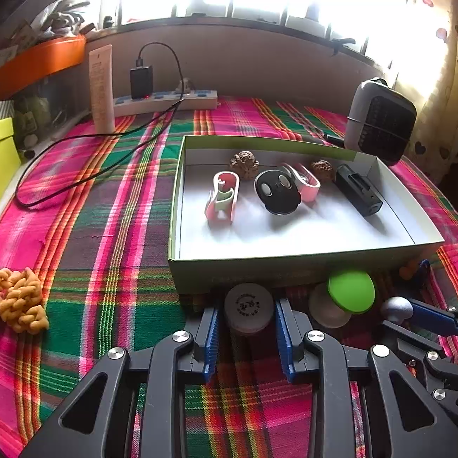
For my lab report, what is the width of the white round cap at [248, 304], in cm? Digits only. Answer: 2.6
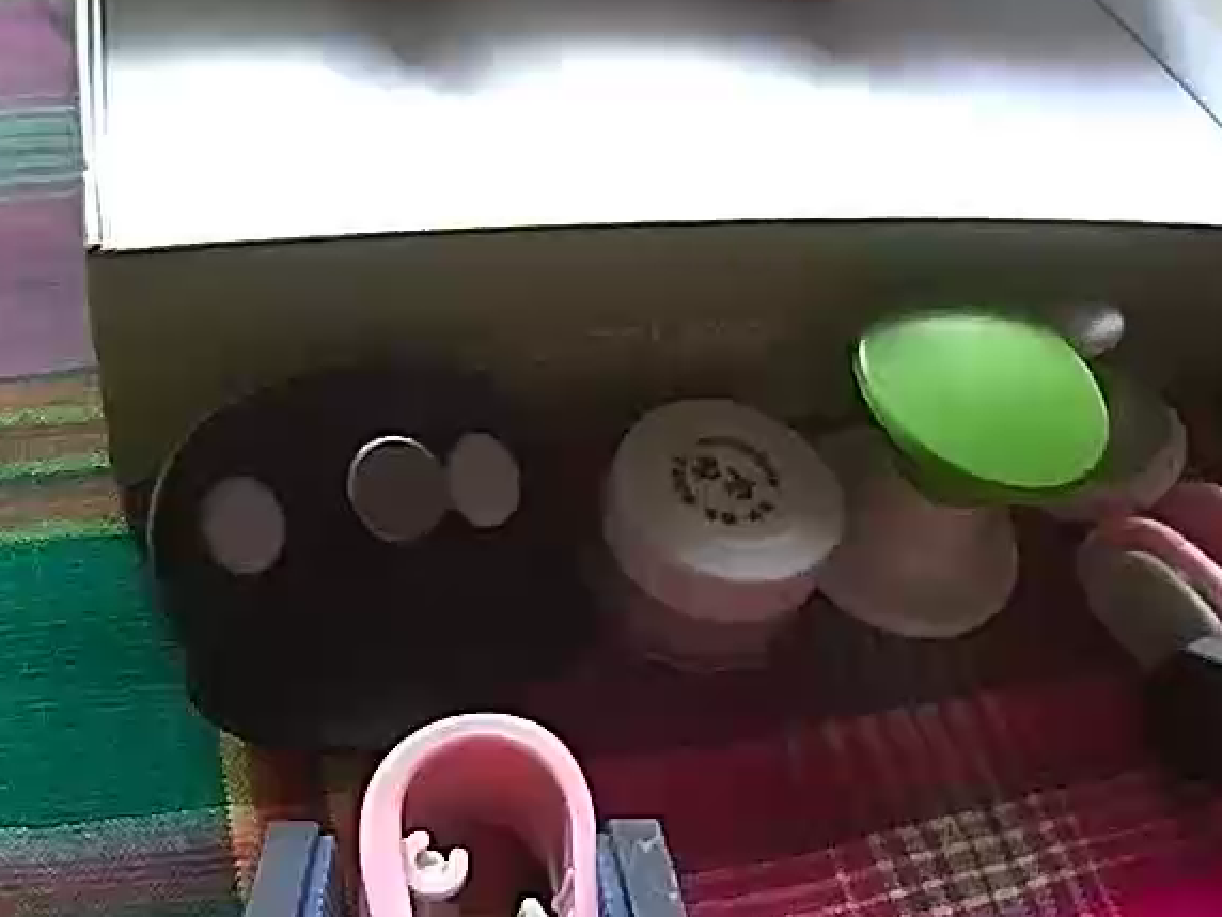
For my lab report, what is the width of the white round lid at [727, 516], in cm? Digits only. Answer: 2.5
